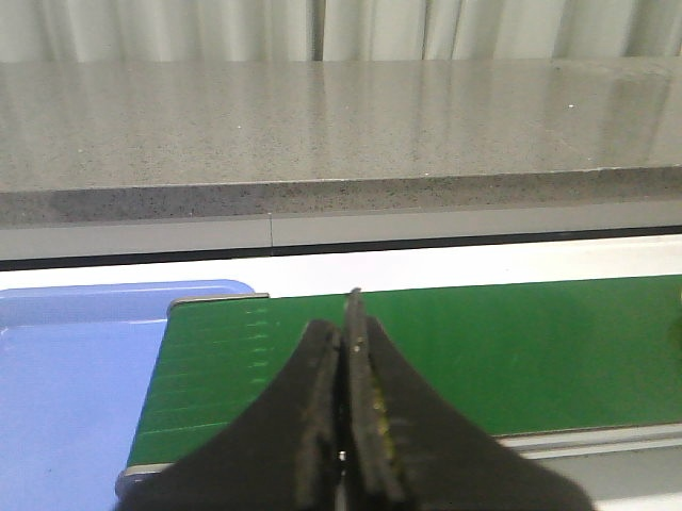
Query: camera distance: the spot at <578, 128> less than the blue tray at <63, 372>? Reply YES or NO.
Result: NO.
